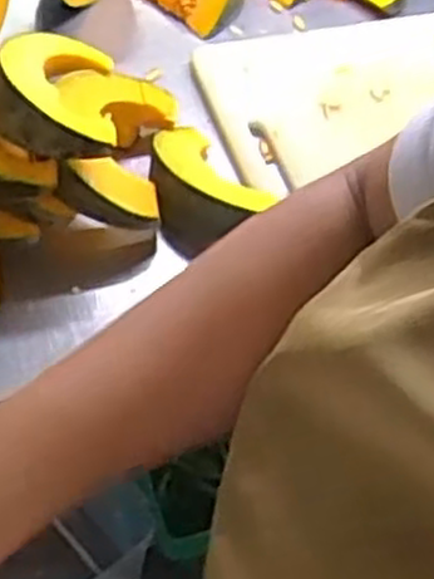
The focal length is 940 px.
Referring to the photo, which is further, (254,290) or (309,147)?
(309,147)

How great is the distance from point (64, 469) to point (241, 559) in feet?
0.240

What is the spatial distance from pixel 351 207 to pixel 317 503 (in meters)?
0.138

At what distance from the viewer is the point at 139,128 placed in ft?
2.189

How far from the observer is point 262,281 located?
37.2 centimetres

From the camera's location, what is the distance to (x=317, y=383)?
29.3 centimetres

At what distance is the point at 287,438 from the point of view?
0.986 feet

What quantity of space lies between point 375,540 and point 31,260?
0.378 meters

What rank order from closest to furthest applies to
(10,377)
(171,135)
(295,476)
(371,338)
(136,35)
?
(371,338), (295,476), (10,377), (171,135), (136,35)

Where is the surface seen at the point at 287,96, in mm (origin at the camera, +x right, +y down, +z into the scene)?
(53, -145, 696)

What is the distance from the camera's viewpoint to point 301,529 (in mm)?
283

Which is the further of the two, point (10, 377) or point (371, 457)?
point (10, 377)

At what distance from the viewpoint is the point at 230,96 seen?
27.39 inches

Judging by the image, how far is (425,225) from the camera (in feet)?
0.994

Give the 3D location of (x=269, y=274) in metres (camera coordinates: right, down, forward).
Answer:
(0.021, -0.006, 0.373)

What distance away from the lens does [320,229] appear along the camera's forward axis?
0.381 metres

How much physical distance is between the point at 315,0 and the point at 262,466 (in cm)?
58.8

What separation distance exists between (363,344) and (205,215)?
34.9 centimetres

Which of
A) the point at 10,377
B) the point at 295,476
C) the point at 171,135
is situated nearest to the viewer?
the point at 295,476

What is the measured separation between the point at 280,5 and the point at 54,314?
1.213 feet

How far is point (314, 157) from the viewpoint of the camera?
0.679 metres

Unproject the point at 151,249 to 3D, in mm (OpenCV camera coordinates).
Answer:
(-43, -27, 615)

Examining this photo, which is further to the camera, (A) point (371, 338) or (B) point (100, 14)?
(B) point (100, 14)
